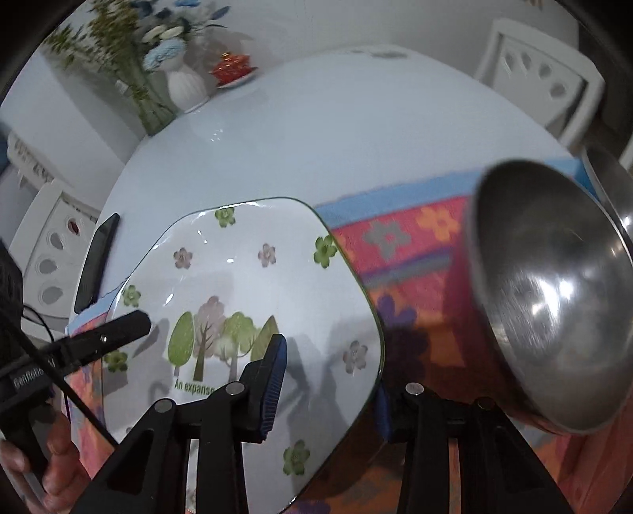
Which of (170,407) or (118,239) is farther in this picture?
(118,239)

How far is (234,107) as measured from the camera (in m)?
0.351

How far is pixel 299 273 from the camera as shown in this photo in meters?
0.133

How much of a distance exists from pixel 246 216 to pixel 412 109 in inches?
9.57

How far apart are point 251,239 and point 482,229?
12.9 cm

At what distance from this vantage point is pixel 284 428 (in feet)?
0.340

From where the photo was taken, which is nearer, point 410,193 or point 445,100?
point 410,193

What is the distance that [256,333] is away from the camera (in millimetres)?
134

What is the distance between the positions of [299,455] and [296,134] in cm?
29.2

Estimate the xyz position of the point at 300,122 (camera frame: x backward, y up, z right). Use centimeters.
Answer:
(-25.5, 19.6, -2.2)

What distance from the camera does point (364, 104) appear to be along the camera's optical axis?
24.8 cm

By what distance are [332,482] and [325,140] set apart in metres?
0.283

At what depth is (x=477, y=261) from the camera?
6.6 centimetres

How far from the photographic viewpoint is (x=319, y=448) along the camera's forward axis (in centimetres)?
9.0

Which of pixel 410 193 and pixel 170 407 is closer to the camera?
pixel 170 407

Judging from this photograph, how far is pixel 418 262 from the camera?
0.137m

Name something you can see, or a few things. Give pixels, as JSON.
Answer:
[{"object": "black phone", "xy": [97, 261]}, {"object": "red dish", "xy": [234, 69]}]

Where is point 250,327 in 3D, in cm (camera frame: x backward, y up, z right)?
(-13.7, -2.7, -4.0)
